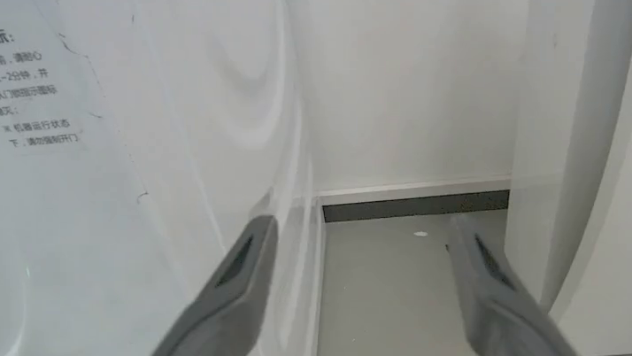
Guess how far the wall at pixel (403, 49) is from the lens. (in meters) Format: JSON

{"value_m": 0.664}

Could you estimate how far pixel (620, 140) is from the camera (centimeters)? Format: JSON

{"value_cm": 34.2}

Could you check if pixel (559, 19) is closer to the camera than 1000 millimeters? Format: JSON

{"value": true}

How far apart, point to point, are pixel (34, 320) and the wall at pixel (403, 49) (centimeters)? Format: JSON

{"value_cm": 57.5}

